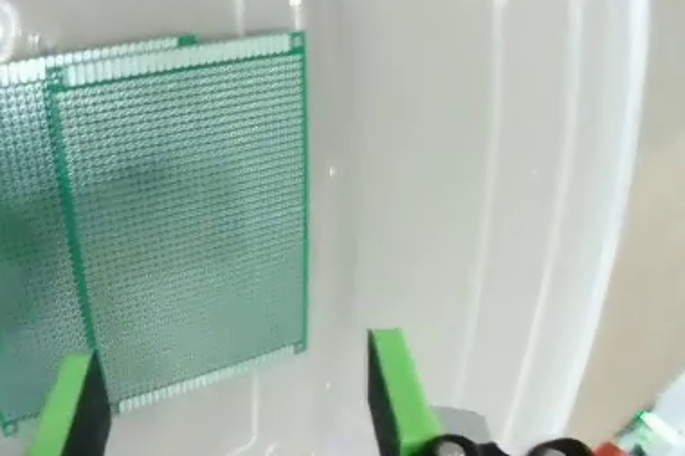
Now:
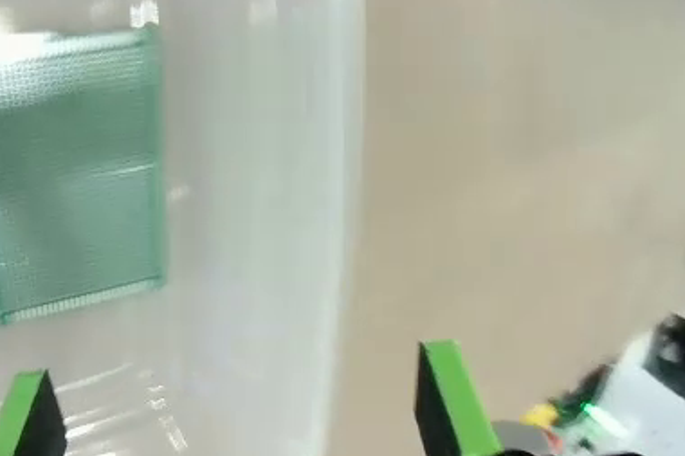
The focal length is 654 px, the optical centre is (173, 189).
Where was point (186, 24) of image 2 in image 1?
[349, 24]
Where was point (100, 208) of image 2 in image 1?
[234, 264]
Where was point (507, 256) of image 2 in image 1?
[619, 280]
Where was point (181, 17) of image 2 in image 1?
[344, 14]
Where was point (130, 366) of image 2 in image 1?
[251, 445]
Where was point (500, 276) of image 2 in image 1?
[611, 301]
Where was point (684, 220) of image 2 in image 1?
out of view
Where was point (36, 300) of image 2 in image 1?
[148, 382]
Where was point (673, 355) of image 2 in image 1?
out of view
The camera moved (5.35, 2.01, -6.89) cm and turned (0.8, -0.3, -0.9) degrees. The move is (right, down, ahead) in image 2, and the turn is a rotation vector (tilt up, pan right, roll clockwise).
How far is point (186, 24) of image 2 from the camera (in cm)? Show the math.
Same point in image 1: (349, 24)
Lens distortion: too large to triangulate
Depth by eye ≈ 27.2 cm
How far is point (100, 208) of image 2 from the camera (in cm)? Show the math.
Same point in image 1: (234, 264)
Lens distortion: small
Corrected for the turn = (234, 264) rotated by (-0.8, 0.3, 0.9) degrees = (236, 274)
Disparity in x = 236 - 100 = 136 px
Pixels from centre = 236 - 173 = 63 px
Depth = (focal length × move right - pixels from centre × move ahead) / disparity = (654 × 5.35 - 63 × (-6.89)) / 136 = (3498.9 - (-434.07)) / 136 = 3932.97 / 136 = 28.9 cm
